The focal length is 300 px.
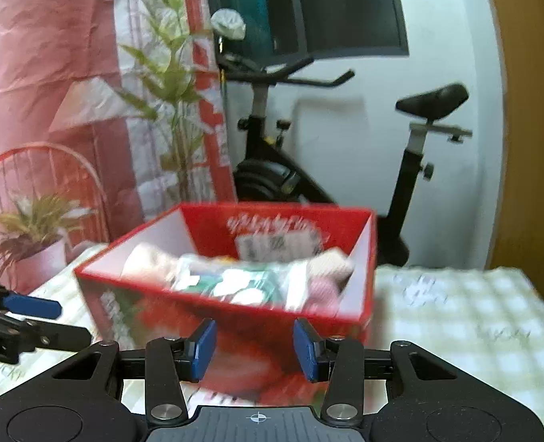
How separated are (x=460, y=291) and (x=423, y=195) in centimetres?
83.2

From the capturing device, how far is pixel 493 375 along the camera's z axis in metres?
0.233

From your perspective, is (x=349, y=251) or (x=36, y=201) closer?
(x=349, y=251)

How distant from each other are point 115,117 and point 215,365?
2.359 ft

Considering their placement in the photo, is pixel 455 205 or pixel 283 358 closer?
pixel 283 358

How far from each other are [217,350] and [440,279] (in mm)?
393

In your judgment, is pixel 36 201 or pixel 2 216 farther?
pixel 36 201

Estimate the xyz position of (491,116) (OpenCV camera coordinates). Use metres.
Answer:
(0.721, -0.368, 0.745)

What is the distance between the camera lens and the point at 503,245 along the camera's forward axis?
1.635 feet

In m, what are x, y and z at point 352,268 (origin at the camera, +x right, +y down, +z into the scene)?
(0.088, 0.050, 0.317)

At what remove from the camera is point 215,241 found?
47.7 centimetres

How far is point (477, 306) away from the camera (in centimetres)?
35.5

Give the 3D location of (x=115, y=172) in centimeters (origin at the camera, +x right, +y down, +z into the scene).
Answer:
(-42.1, -14.3, 72.9)

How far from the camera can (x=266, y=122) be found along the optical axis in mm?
1152

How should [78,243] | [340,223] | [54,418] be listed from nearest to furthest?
[54,418] < [340,223] < [78,243]

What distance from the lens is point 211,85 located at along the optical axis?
97.2 centimetres

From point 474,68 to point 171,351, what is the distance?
1.293 m

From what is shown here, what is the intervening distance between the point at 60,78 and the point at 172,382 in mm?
791

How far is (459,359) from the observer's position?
0.883 feet

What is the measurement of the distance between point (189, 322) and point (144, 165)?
27.33 inches

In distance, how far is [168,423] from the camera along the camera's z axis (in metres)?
0.048

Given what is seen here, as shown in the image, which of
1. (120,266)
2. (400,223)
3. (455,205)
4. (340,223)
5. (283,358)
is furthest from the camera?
(455,205)

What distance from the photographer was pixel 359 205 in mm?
1297
